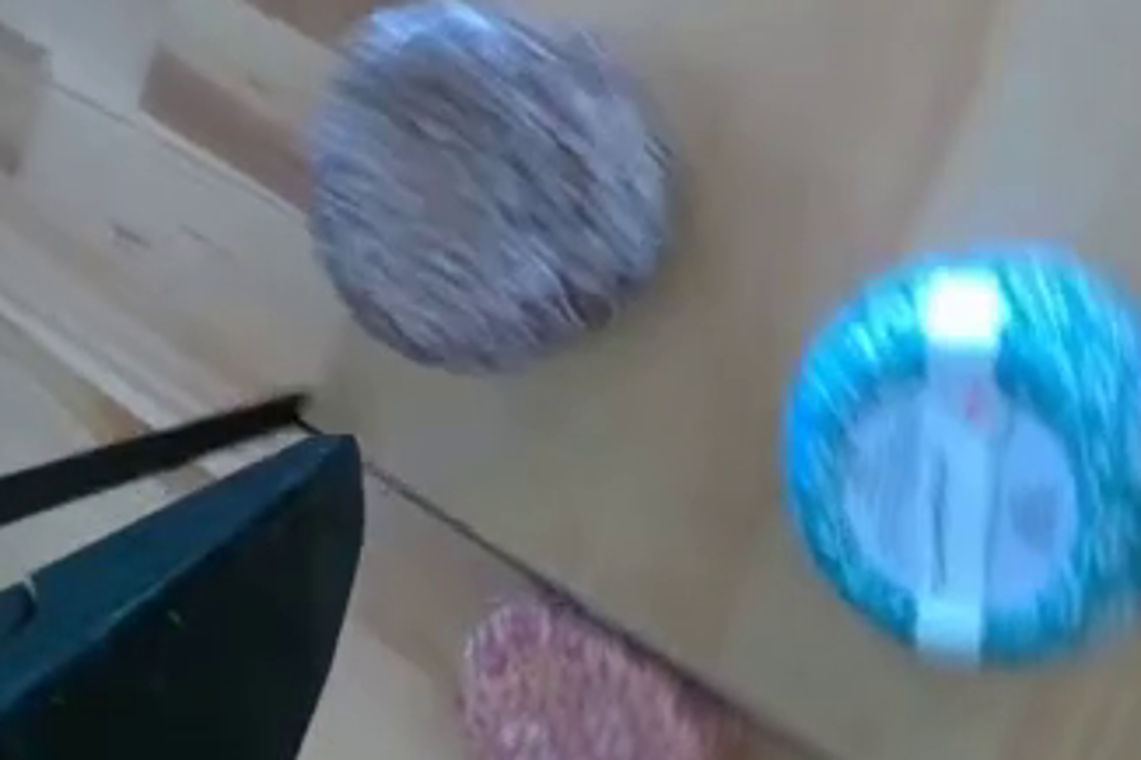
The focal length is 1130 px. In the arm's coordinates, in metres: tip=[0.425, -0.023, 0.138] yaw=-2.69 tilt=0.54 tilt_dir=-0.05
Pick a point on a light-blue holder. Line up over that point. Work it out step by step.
Light-blue holder: at (985, 457)
Spot straight below the gripper: (943, 373)
Gap right in the picture ≈ 0.007 m
Gap up in the picture ≈ -0.011 m
Picture right, in the arm's axes = (cos(yaw), sin(yaw)) = (cos(-2.69), sin(-2.69)) = (-0.900, -0.436)
Picture up, in the arm's axes = (-sin(yaw), cos(yaw)) = (0.436, -0.900)
Move = gap right × picture right + gap up × picture up = 0.007 × (-0.900, -0.436) + (-0.011) × (0.436, -0.900) = (-0.011, 0.007) m
Goal = tip + move = (0.425, -0.023) + (-0.011, 0.007) = (0.414, -0.016) m
Length of the move = √((-0.011)² + 0.007²) = 0.013 m
Lined up to begin with (within 0.02 m)? 0.013 < 0.02, so yes
